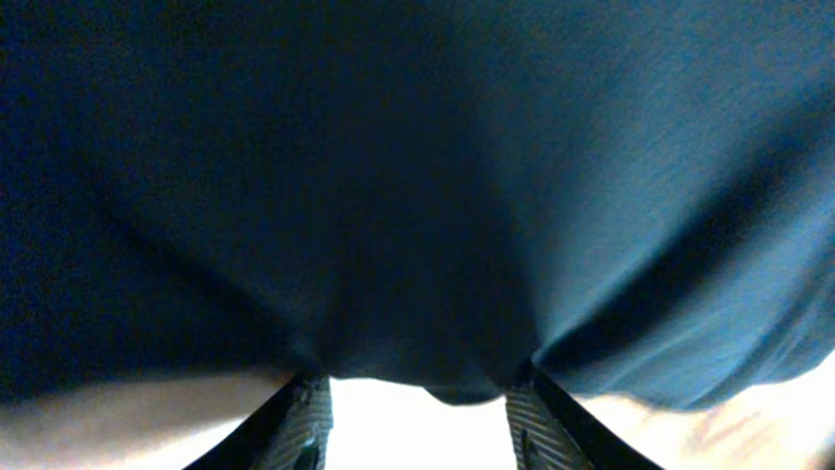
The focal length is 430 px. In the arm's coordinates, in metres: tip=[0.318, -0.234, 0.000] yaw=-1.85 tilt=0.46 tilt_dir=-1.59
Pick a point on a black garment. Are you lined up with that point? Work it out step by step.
Black garment: at (407, 193)
Going straight down, the gripper lands at: (399, 361)
Offset right in the picture ~ 0.002 m
Offset up in the picture ~ 0.042 m
Picture right, in the arm's axes = (cos(yaw), sin(yaw)) = (cos(-1.85), sin(-1.85)) = (-0.276, -0.961)
Picture up, in the arm's axes = (-sin(yaw), cos(yaw)) = (0.961, -0.276)
Move = offset right * picture right + offset up * picture up = 0.002 * (-0.276, -0.961) + 0.042 * (0.961, -0.276) = (0.040, -0.014) m
Goal = tip + move = (0.318, -0.234) + (0.040, -0.014) = (0.358, -0.248) m
Length of the move = sqrt(0.040**2 + (-0.014)**2) = 0.042 m
Lined up (within 0.02 m)? 0.042 >= 0.02, so no
